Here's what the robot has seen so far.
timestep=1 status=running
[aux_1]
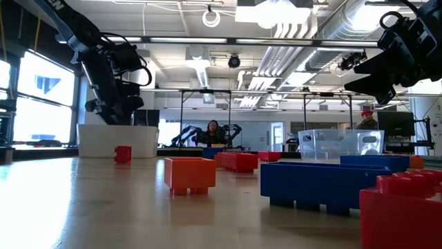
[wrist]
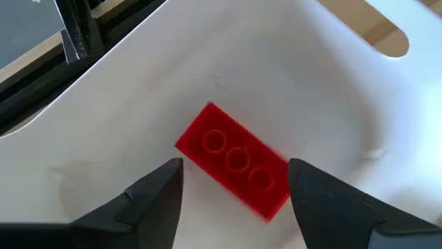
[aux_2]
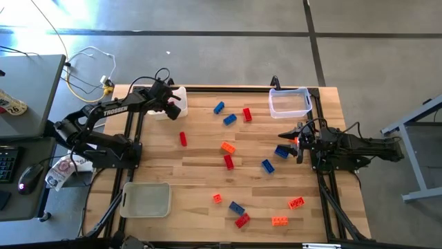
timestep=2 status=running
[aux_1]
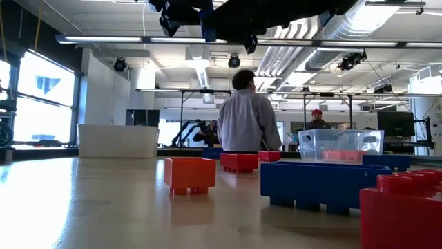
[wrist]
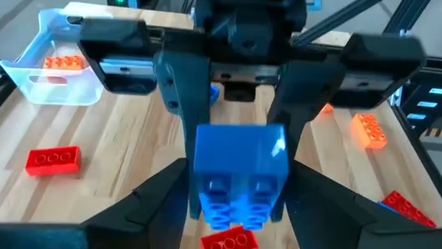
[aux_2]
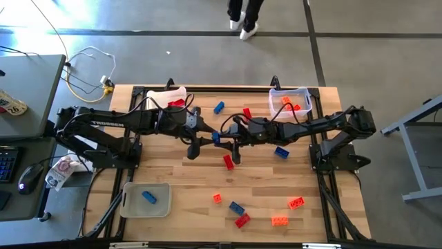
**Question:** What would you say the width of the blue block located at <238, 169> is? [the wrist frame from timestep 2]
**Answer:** about 30 millimeters

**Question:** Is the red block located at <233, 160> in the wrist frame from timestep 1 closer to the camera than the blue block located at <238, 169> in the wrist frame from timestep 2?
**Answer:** no

